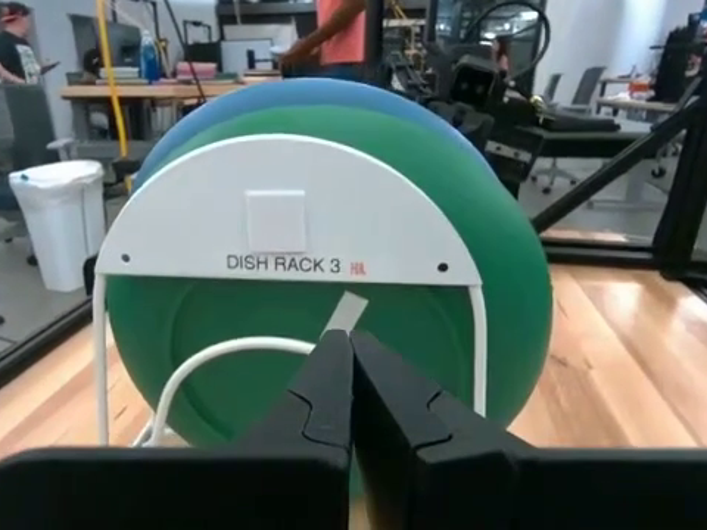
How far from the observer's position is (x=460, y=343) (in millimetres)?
226

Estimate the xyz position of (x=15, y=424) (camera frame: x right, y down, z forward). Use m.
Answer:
(-0.277, 0.131, 0.364)

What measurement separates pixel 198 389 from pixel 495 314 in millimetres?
156

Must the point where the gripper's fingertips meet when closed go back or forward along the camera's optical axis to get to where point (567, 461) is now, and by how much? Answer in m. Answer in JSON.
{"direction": "back", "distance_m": 0.074}

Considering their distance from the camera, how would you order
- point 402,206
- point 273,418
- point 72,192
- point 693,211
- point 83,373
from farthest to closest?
point 72,192 > point 693,211 > point 83,373 > point 402,206 > point 273,418

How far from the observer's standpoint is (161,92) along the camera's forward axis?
234.1 centimetres

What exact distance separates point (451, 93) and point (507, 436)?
56.7cm

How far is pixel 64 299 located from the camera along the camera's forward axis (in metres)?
2.31

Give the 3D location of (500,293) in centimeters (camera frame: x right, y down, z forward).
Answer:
(6.5, 1.3, 22.1)

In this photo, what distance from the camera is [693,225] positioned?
716 mm

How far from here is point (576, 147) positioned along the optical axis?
1.25m

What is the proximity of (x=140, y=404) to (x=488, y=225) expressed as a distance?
34.0cm

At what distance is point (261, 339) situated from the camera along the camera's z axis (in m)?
0.22

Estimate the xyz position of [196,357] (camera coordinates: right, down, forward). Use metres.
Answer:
(-0.076, 0.044, 0.223)

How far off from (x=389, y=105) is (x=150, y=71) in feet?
9.17

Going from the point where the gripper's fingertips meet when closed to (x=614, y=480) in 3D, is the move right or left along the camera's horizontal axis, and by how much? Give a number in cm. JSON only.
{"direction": "right", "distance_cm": 1.9}

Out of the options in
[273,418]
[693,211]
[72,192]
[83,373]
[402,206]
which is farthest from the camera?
[72,192]

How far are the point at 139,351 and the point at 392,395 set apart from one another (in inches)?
8.22

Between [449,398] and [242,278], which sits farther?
[242,278]

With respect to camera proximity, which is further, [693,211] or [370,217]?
[693,211]

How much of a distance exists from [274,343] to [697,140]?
27.85 inches

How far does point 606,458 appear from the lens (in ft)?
0.12

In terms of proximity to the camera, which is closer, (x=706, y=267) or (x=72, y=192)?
(x=706, y=267)

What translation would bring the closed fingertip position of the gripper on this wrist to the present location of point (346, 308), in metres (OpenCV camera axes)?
(-0.004, 0.000, 0.116)

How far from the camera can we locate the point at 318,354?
0.09 m

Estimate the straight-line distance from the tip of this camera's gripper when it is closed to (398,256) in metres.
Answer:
0.10

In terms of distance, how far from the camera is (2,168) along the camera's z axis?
270.7 cm
